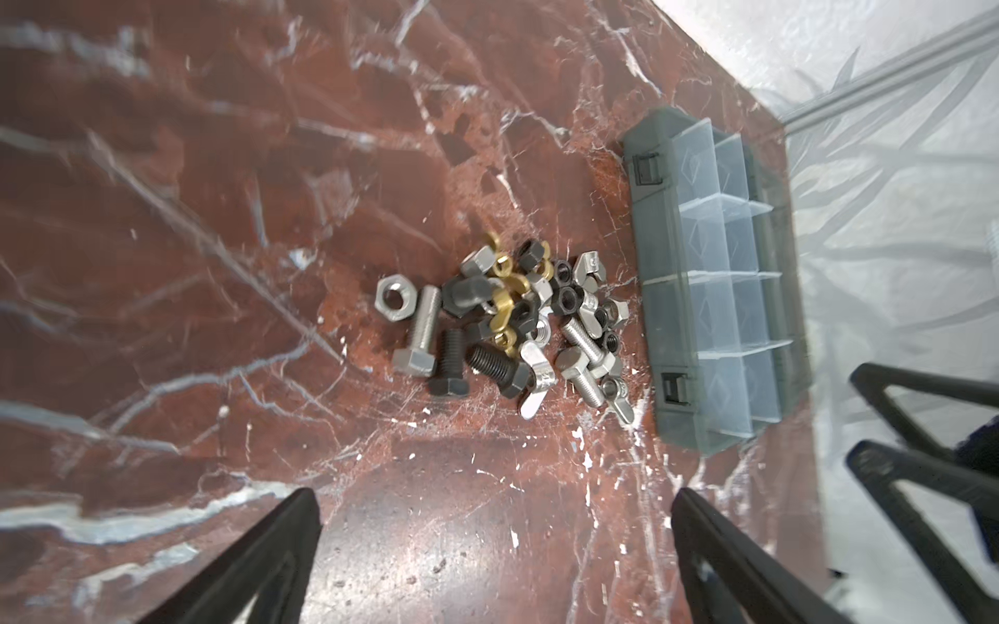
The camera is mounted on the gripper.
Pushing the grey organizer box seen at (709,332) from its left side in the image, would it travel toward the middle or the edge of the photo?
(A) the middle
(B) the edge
B
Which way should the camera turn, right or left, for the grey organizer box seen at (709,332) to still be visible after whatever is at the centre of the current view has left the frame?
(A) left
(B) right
B
